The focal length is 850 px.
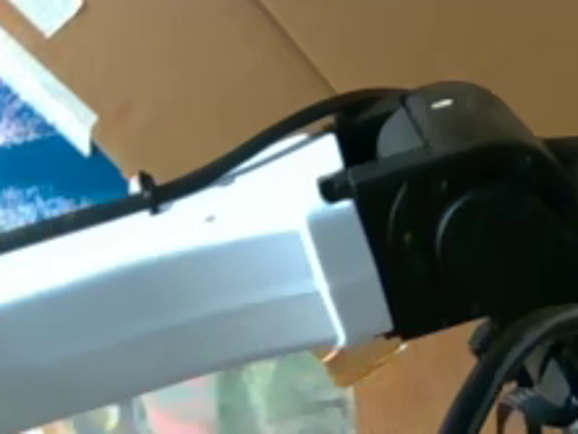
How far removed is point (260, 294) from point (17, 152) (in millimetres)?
678

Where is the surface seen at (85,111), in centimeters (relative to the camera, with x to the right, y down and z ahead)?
(-18.7, -9.7, 84.6)

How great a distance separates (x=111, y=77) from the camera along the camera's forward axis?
2.722 feet

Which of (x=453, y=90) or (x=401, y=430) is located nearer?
(x=453, y=90)

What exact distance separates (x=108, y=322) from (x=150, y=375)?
0.85 inches

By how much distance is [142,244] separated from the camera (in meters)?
0.246

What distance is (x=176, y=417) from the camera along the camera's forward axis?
1.014m

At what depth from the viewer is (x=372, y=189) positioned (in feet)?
0.770

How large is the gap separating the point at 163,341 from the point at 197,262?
29 mm

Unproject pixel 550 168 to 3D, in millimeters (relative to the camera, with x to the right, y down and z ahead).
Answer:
(77, -14, 243)

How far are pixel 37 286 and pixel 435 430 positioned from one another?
611mm

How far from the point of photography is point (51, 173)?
881 mm

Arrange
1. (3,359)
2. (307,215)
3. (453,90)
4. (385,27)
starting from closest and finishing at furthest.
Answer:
(307,215), (3,359), (453,90), (385,27)

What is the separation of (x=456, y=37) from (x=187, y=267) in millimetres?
604

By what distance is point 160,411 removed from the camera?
3.316 feet

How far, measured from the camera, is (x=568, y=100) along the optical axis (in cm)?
81.1

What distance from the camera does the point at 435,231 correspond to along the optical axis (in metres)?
0.240

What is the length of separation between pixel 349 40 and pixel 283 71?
0.222 ft

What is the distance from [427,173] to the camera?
23.6 centimetres

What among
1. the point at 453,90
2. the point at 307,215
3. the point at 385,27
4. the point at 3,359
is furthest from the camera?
the point at 385,27

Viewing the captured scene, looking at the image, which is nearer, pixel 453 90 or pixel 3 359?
pixel 3 359

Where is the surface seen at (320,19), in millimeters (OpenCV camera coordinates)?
(32, -177, 794)

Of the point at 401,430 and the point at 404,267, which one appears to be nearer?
the point at 404,267
